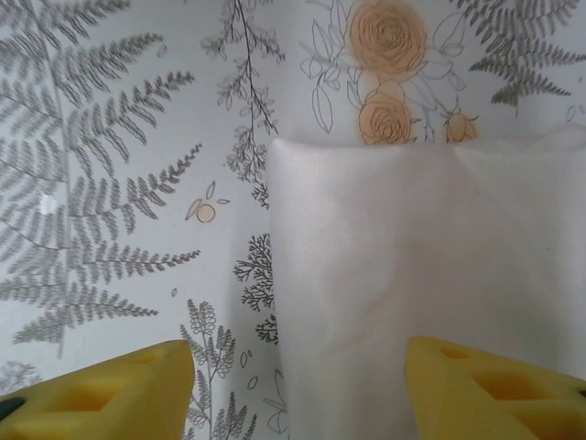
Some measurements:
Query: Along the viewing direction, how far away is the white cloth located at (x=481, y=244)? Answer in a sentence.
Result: It's about 13.7 cm away.
